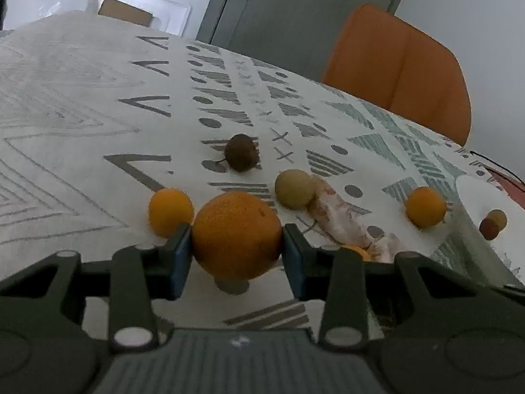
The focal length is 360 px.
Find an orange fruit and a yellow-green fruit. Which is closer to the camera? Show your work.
Orange fruit: at (236, 230), depth ≈ 13.0 cm
Yellow-green fruit: at (295, 187), depth ≈ 24.1 cm
Comparison: 13.0 < 24.1
Closer to the camera: orange fruit
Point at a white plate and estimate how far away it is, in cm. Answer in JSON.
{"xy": [522, 246], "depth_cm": 32.1}
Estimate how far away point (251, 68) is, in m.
0.469
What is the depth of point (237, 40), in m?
1.701
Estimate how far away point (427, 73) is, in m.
0.843
